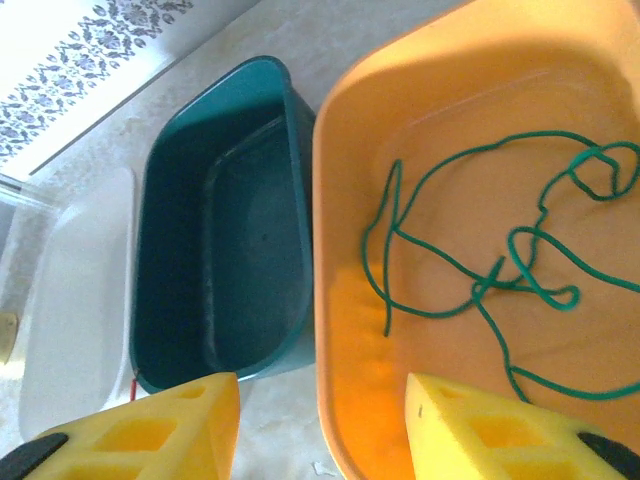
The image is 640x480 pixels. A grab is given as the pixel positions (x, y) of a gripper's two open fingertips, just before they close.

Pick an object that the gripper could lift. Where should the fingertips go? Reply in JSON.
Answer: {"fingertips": [[468, 332], [514, 310]]}

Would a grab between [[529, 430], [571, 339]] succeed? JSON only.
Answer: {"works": true}

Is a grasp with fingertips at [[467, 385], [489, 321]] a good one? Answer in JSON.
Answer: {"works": false, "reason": "misses"}

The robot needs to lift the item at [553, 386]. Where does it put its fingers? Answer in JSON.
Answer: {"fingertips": [[533, 407], [553, 356]]}

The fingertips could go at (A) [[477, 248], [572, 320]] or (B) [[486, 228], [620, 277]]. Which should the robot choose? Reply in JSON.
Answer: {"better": "B", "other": "slips"}

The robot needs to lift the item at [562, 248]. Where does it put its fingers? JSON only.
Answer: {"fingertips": [[535, 276], [556, 222]]}

